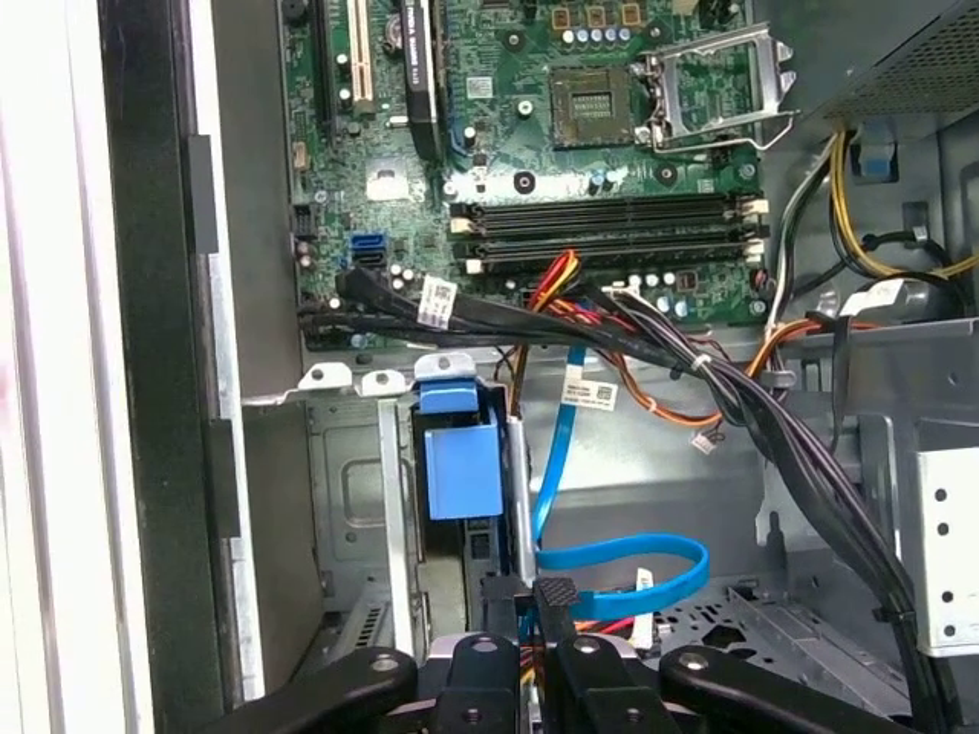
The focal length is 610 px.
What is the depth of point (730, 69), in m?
0.317
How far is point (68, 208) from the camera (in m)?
0.327
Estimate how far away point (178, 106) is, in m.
0.158
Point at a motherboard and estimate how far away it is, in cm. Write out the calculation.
Position in the image: (474, 136)
Endpoints: (289, 163), (757, 163)
Span in the image = 757 - 289 = 468 px
Real span ≈ 24.4 cm
Depth = focal length * real span / span in the image = 610 * 24.4 / 468 = 31.8 cm
